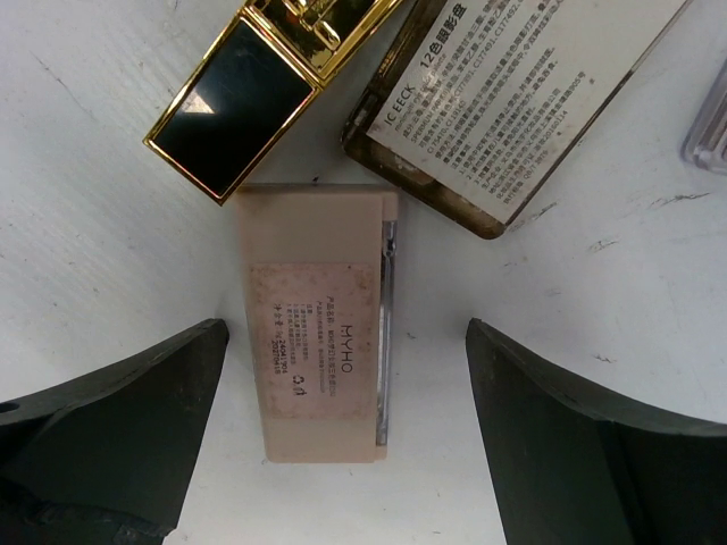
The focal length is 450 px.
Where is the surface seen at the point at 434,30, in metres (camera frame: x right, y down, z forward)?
(0.016, -0.056, 0.098)

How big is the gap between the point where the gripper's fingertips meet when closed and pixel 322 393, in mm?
24

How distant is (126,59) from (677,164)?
15.2cm

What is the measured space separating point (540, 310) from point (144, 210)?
12.9 cm

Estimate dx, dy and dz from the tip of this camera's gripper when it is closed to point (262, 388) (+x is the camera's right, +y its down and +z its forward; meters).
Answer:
(-0.028, 0.021, 0.001)

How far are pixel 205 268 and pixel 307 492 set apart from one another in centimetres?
11.3

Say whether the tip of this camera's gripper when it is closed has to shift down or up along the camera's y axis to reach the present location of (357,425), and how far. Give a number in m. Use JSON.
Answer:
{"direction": "down", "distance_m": 0.036}

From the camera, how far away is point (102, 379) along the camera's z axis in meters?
0.090

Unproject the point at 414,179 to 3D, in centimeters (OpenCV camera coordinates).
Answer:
(1.3, -2.6, 11.6)

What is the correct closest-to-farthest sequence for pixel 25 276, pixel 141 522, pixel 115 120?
1. pixel 141 522
2. pixel 115 120
3. pixel 25 276

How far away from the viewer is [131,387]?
0.089 meters

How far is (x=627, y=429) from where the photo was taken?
0.198ft

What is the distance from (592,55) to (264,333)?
4.52 inches

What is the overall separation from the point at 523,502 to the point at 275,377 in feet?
0.274

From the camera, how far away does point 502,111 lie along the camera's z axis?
0.107 meters

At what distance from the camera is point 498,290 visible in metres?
0.144

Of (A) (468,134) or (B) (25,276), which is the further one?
(B) (25,276)

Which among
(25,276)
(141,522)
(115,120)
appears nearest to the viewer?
(141,522)

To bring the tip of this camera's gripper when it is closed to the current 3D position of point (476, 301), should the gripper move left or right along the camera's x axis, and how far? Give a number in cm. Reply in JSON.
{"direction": "right", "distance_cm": 4.3}

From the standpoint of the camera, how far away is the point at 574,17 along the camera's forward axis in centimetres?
9.8

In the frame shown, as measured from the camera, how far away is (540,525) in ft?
0.290

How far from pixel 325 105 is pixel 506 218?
0.057 metres

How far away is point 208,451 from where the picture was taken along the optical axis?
18.0 cm

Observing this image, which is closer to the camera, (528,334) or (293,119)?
(293,119)

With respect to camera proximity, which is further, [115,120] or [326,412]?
[326,412]

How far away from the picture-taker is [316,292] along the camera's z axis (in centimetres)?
13.2

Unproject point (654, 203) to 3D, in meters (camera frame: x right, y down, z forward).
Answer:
(0.086, -0.022, 0.131)
